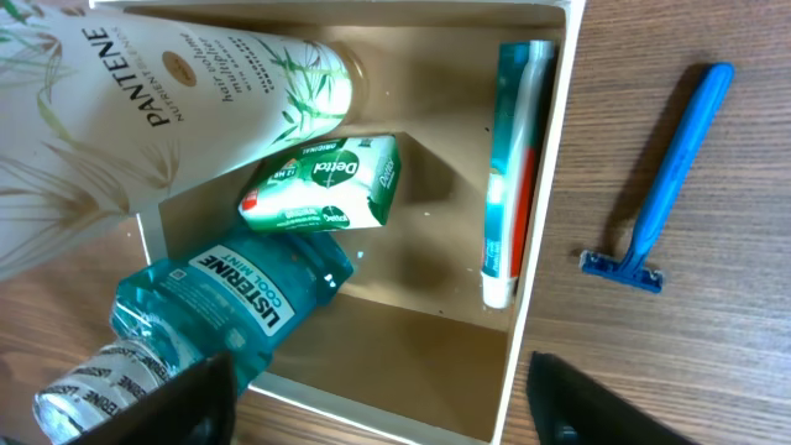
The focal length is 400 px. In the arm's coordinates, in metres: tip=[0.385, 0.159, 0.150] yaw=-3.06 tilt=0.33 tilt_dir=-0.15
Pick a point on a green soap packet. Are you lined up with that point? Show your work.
Green soap packet: pixel (325, 187)
Spot straight below the gripper: (480, 190)
Gap right in the image ≈ -0.072 m
Gap up in the image ≈ 0.010 m
Image right, in the arm's axes = (cos(yaw), sin(yaw)) = (cos(-3.06), sin(-3.06)) = (-0.997, -0.082)
Image up, in the arm's axes = (-sin(yaw), cos(yaw)) = (0.082, -0.997)
Move = gap right × image right + gap up × image up = -0.072 × (-0.997, -0.082) + 0.010 × (0.082, -0.997) = (0.073, -0.004) m
Target = tip + move = (0.385, 0.159) + (0.073, -0.004) = (0.458, 0.155) m
Length of the move = √(0.073² + (-0.004)²) = 0.073 m
Lined up (within 0.02 m)? 0.073 ≥ 0.02, so no
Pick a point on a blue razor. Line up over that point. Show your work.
Blue razor: pixel (624, 271)
Spot straight below the gripper: (480, 190)
Gap right in the image ≈ 0.081 m
Gap up in the image ≈ -0.033 m
Image right, in the arm's axes = (cos(yaw), sin(yaw)) = (cos(-3.06), sin(-3.06)) = (-0.997, -0.082)
Image up, in the arm's axes = (-sin(yaw), cos(yaw)) = (0.082, -0.997)
Move = gap right × image right + gap up × image up = 0.081 × (-0.997, -0.082) + (-0.033) × (0.082, -0.997) = (-0.083, 0.026) m
Target = tip + move = (0.385, 0.159) + (-0.083, 0.026) = (0.302, 0.185) m
Length of the move = √((-0.083)² + 0.026²) = 0.087 m
Lined up before moving (within 0.02 m)? 0.087 ≥ 0.02, so no
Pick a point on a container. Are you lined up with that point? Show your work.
Container: pixel (408, 375)
Spot straight below the gripper: (480, 190)
Gap right in the image ≈ -0.025 m
Gap up in the image ≈ -0.095 m
Image right, in the arm's axes = (cos(yaw), sin(yaw)) = (cos(-3.06), sin(-3.06)) = (-0.997, -0.082)
Image up, in the arm's axes = (-sin(yaw), cos(yaw)) = (0.082, -0.997)
Move = gap right × image right + gap up × image up = -0.025 × (-0.997, -0.082) + (-0.095) × (0.082, -0.997) = (0.017, 0.097) m
Target = tip + move = (0.385, 0.159) + (0.017, 0.097) = (0.402, 0.256) m
Length of the move = √(0.017² + 0.097²) = 0.098 m
Lined up (within 0.02 m)? 0.098 ≥ 0.02, so no
